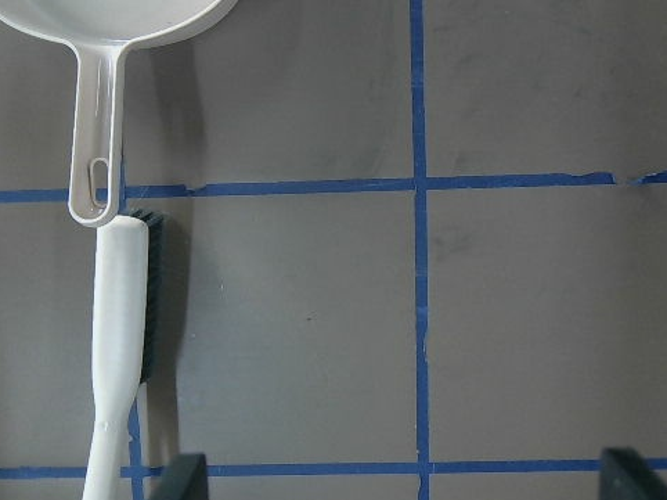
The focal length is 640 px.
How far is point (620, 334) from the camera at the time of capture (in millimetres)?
516

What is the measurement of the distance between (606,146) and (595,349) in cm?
16.6

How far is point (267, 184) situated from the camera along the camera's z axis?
519 mm

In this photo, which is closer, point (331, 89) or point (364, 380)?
point (331, 89)

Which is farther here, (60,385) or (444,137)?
(60,385)

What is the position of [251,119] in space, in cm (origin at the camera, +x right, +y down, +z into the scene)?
(-6.6, -10.4, 51.2)

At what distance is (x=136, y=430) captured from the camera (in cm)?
55.6

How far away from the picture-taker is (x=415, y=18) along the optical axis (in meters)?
0.492

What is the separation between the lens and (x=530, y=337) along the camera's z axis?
0.522 metres

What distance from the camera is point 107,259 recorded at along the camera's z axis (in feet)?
1.568

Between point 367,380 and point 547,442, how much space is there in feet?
0.522

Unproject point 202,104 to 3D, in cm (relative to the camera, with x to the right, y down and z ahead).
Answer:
(-10.5, -11.7, 51.3)

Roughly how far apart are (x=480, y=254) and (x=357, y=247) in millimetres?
100

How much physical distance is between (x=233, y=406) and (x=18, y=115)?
295mm

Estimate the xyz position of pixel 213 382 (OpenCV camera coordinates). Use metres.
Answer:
(-0.100, 0.111, 0.546)

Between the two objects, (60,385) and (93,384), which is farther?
(60,385)

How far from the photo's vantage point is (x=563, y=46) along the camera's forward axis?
487 millimetres

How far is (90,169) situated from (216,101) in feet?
0.371

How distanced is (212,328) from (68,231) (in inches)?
5.61

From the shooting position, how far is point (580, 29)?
485 millimetres

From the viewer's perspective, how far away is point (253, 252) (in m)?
0.528
